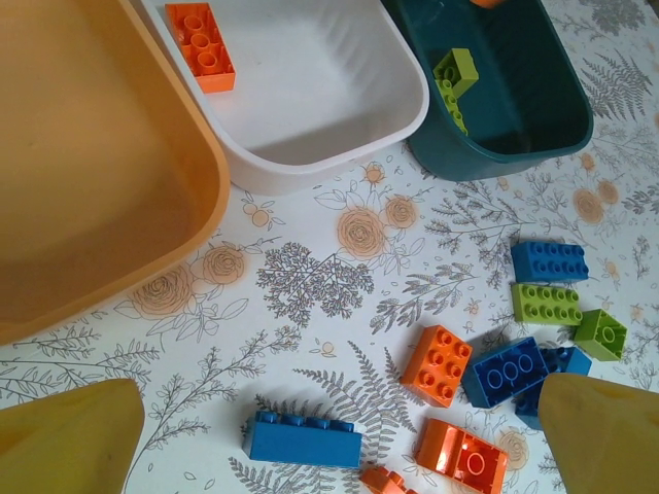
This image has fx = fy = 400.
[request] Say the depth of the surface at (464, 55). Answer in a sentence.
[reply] The range from the camera to the surface at (464, 55) is 14.2 inches.
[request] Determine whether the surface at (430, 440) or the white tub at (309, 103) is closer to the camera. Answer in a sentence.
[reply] Between the surface at (430, 440) and the white tub at (309, 103), the one that comes first in depth is the surface at (430, 440).
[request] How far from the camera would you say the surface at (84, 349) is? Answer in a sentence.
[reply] From the viewpoint of this photo, the surface at (84, 349) is 9.0 inches away.
